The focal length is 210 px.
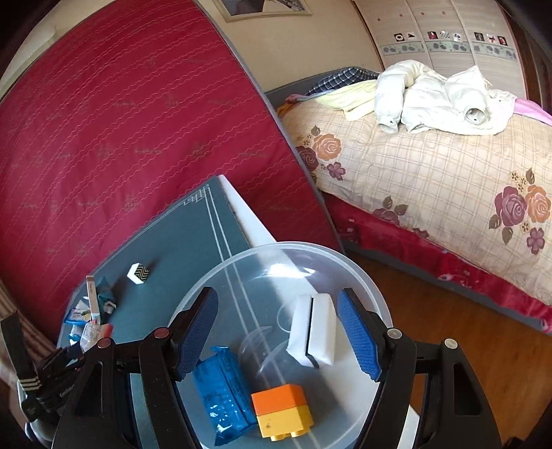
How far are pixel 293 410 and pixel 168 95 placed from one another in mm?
884

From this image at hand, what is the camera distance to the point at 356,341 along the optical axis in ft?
0.276

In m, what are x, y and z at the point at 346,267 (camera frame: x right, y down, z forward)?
(0.062, 0.029, 0.180)

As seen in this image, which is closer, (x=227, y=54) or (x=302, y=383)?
(x=302, y=383)

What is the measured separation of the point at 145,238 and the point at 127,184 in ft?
0.914

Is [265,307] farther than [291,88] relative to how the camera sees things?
No

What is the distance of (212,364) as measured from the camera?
165mm

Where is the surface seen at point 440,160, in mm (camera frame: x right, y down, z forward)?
(555, -250, 528)

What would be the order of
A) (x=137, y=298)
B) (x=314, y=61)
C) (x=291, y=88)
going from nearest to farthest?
(x=137, y=298), (x=291, y=88), (x=314, y=61)

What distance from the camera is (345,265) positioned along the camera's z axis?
182mm

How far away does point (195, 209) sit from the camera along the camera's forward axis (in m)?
0.490

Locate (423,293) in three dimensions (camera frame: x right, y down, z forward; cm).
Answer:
(63.7, 25.7, 73.7)

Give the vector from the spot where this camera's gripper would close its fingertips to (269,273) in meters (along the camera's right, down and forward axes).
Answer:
(-0.009, 0.010, 0.122)

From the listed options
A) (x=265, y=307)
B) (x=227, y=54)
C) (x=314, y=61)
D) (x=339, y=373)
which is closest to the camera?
(x=339, y=373)

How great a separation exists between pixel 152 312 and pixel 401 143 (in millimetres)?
883

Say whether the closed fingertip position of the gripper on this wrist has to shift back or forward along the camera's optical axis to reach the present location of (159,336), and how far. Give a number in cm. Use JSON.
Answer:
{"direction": "back", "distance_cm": 5.9}

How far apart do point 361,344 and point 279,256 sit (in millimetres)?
165

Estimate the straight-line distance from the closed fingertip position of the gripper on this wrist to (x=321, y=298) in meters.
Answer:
0.061

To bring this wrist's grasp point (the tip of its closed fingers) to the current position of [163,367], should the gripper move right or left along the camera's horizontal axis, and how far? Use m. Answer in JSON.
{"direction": "left", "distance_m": 0.040}

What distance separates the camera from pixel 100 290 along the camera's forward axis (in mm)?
337

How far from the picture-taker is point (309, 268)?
0.732 ft

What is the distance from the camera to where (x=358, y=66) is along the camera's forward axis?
1.919 meters

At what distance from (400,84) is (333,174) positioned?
498mm

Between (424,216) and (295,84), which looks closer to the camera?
(424,216)

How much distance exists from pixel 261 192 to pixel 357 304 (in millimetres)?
705

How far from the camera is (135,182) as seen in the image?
0.624 metres

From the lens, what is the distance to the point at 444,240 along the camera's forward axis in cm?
56.7
